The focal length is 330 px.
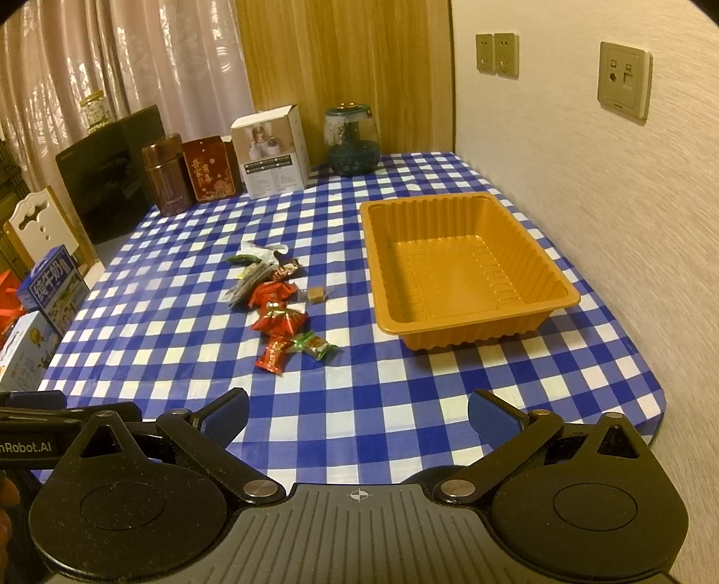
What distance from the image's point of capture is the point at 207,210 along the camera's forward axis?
0.724 meters

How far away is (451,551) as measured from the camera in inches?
1.61

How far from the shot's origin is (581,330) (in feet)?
1.127

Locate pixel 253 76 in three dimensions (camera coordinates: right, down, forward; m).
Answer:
(-0.250, -0.564, 0.637)

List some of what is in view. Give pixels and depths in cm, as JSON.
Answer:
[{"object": "empty orange tray", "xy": [463, 269], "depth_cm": 45.3}, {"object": "wrapped snacks", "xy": [279, 309], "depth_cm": 39.7}]

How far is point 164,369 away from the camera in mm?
375

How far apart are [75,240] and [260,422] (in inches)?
66.63

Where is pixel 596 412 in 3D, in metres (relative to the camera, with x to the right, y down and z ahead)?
(0.239, 0.103, 0.264)

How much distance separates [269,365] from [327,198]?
0.432 metres

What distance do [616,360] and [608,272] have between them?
0.124 meters

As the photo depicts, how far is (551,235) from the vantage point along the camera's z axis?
0.483m

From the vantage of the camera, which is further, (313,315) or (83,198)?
(83,198)

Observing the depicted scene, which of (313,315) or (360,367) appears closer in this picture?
(360,367)

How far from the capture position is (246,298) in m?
0.456

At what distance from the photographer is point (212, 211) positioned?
27.99 inches

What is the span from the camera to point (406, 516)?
50 mm

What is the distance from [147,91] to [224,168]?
120.0 centimetres

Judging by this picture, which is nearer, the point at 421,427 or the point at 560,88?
the point at 421,427
